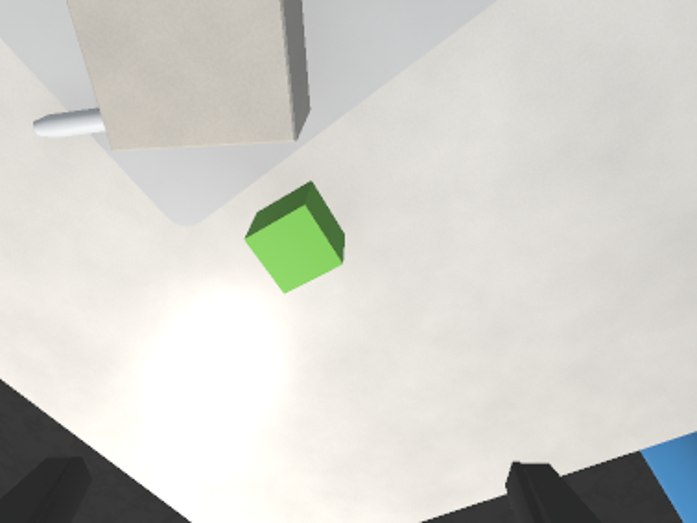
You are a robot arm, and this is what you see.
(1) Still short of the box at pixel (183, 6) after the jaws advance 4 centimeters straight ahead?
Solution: yep
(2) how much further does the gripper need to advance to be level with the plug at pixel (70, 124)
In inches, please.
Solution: 5.2 inches
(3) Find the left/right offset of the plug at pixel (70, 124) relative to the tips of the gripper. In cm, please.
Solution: left by 10.3 centimeters
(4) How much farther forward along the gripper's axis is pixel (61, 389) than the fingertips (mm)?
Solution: 143 millimeters
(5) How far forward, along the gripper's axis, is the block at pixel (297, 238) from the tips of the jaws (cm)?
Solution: 10.6 centimeters
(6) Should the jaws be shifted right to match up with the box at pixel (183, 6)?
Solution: nope
